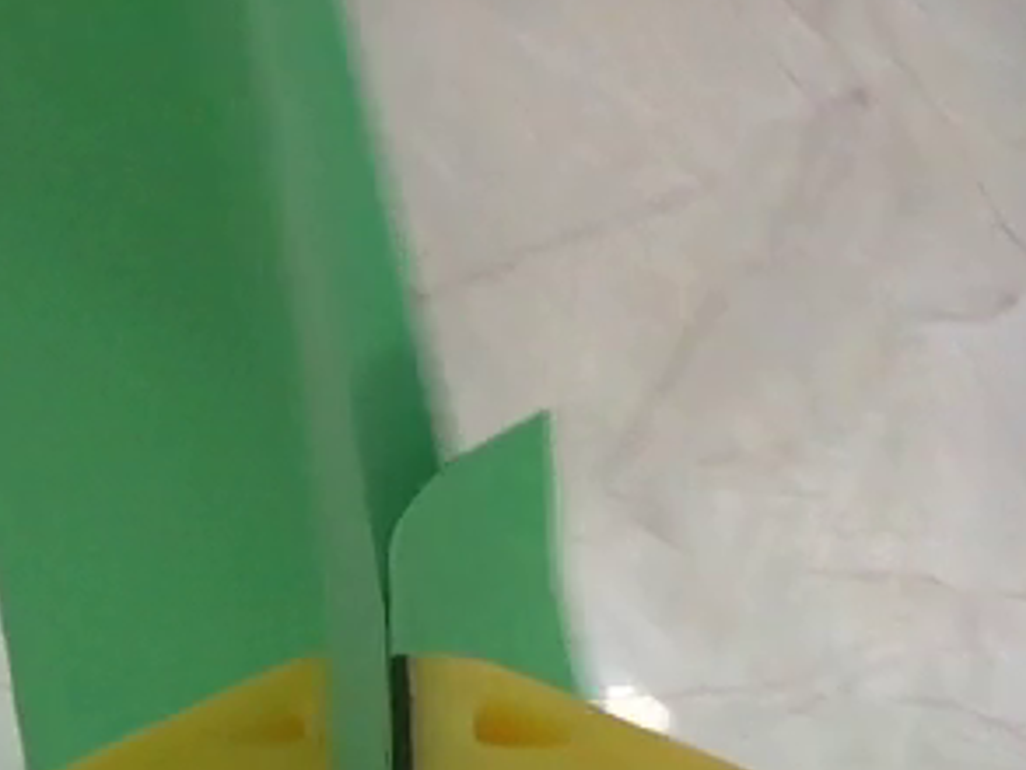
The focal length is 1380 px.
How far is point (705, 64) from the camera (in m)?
0.25
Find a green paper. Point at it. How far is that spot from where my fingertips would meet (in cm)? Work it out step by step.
Where the fingertips would meet: pixel (394, 734), depth ≈ 9.3 cm
Green paper: pixel (477, 593), depth ≈ 23.4 cm
Ahead = object depth − fingertip depth = 23.4 − 9.3 = 14.1 cm
Right of the fingertips ≈ 1.5 cm
Down from the fingertips ≈ 2.9 cm
Straight-line distance = √(ahead² + right² + down²) = √(14.1² + 1.5² + 2.9²) = 14.5 cm
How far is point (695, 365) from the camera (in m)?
0.25
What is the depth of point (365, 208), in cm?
22.7
